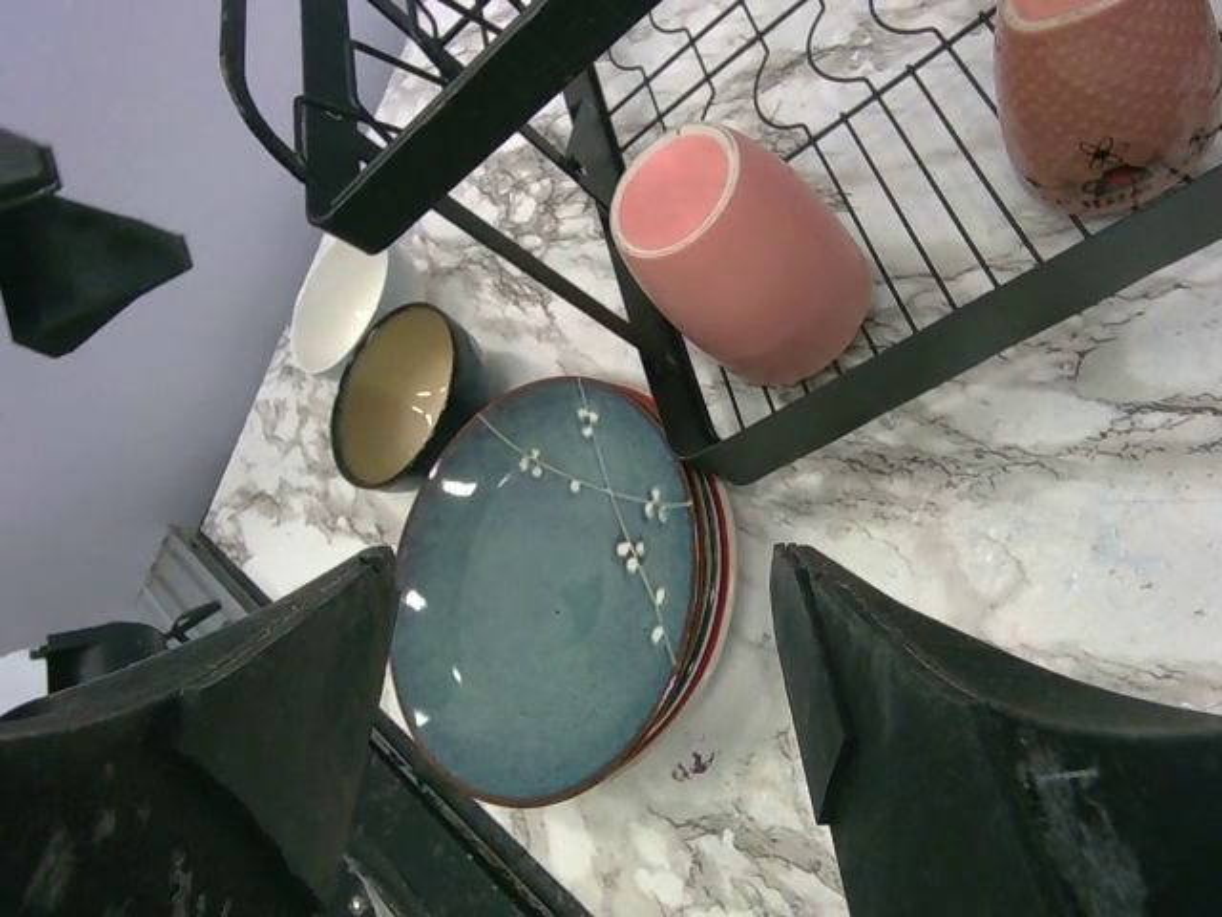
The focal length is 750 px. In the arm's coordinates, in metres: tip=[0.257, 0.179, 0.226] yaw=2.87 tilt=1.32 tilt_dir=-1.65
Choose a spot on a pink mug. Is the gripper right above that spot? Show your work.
Pink mug: pixel (736, 249)
Where the gripper would land: (912, 664)
Offset right in the picture ~ -0.006 m
Offset up in the picture ~ 0.136 m
Picture right, in the arm's axes = (cos(yaw), sin(yaw)) = (cos(2.87), sin(2.87)) = (-0.963, 0.268)
Picture up, in the arm's axes = (-sin(yaw), cos(yaw)) = (-0.268, -0.963)
Move = offset right * picture right + offset up * picture up = -0.006 * (-0.963, 0.268) + 0.136 * (-0.268, -0.963) = (-0.031, -0.133) m
New position = tip + move = (0.257, 0.179) + (-0.031, -0.133) = (0.226, 0.046) m
Length of the move = sqrt((-0.031)**2 + (-0.133)**2) = 0.137 m
Lined up (within 0.02 m)? 0.137 >= 0.02, so no
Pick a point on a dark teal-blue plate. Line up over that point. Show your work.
Dark teal-blue plate: pixel (548, 543)
Where the gripper would land: (912, 664)
Offset right in the picture ~ -0.166 m
Offset up in the picture ~ 0.073 m
Picture right, in the arm's axes = (cos(yaw), sin(yaw)) = (cos(2.87), sin(2.87)) = (-0.963, 0.268)
Picture up, in the arm's axes = (-sin(yaw), cos(yaw)) = (-0.268, -0.963)
Move = offset right * picture right + offset up * picture up = -0.166 * (-0.963, 0.268) + 0.073 * (-0.268, -0.963) = (0.140, -0.115) m
New position = tip + move = (0.257, 0.179) + (0.140, -0.115) = (0.397, 0.064) m
Length of the move = sqrt(0.140**2 + (-0.115)**2) = 0.181 m
Lined up to begin with (within 0.02 m)? 0.181 >= 0.02, so no
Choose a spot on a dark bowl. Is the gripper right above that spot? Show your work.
Dark bowl: pixel (413, 383)
Where the gripper would land: (912, 664)
Offset right in the picture ~ -0.291 m
Offset up in the picture ~ 0.209 m
Picture right, in the arm's axes = (cos(yaw), sin(yaw)) = (cos(2.87), sin(2.87)) = (-0.963, 0.268)
Picture up, in the arm's axes = (-sin(yaw), cos(yaw)) = (-0.268, -0.963)
Move = offset right * picture right + offset up * picture up = -0.291 * (-0.963, 0.268) + 0.209 * (-0.268, -0.963) = (0.224, -0.279) m
New position = tip + move = (0.257, 0.179) + (0.224, -0.279) = (0.481, -0.100) m
Length of the move = sqrt(0.224**2 + (-0.279)**2) = 0.358 m
Lined up (within 0.02 m)? 0.358 >= 0.02, so no
